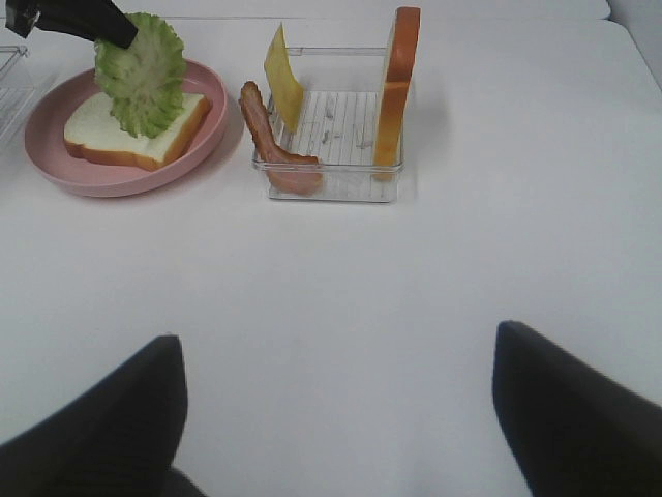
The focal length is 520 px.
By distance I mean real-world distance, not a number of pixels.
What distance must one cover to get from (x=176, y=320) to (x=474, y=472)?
238mm

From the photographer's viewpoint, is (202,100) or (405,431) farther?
(202,100)

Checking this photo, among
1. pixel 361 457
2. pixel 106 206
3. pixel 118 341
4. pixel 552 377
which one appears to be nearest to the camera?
pixel 552 377

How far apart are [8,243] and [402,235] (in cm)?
34.9

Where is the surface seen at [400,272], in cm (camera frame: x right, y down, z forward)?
(5.8, 3.6, 42.5)

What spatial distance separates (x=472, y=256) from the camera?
0.43 metres

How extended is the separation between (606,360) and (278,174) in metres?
0.29

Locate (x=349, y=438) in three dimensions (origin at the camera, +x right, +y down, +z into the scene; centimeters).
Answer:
(1.2, 13.7, 34.1)

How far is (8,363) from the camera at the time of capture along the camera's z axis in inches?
15.23

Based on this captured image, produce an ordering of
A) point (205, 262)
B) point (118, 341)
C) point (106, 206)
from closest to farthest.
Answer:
1. point (118, 341)
2. point (205, 262)
3. point (106, 206)

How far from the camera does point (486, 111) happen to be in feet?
1.83

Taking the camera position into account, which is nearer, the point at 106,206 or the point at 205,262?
the point at 205,262

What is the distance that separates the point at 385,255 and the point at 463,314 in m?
0.08

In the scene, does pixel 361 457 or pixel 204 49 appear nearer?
pixel 361 457

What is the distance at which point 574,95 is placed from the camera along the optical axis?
56.6 cm

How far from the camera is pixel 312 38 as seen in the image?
66.4 centimetres

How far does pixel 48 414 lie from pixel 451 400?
278mm

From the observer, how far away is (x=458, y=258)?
0.43 m

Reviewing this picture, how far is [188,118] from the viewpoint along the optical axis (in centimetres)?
53.0

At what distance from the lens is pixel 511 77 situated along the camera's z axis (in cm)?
59.3

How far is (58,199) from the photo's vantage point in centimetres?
49.8

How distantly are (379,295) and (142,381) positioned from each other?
32.5 cm

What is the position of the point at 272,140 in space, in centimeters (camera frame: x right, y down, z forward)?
(-5.2, -8.0, 46.4)
